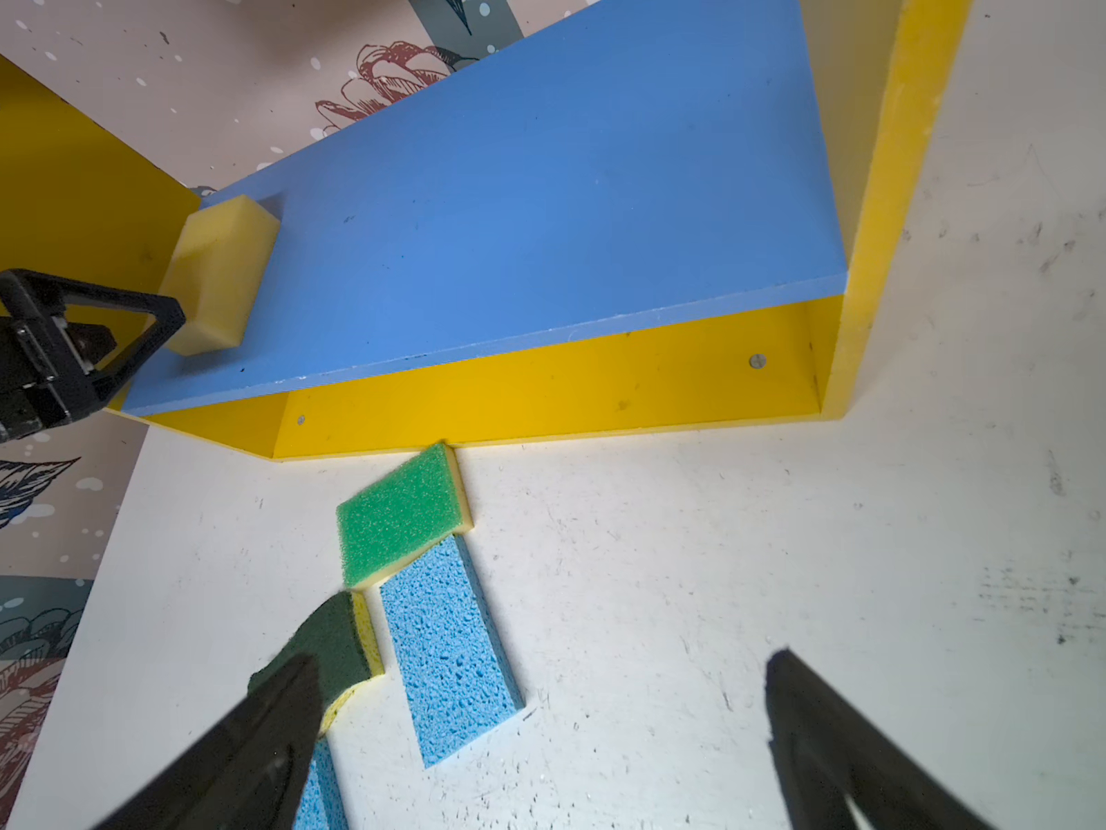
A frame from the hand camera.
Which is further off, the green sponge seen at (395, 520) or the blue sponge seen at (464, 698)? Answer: The green sponge
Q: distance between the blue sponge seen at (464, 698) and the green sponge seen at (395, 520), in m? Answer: 0.132 m
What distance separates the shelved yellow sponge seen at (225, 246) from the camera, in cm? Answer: 31.6 cm
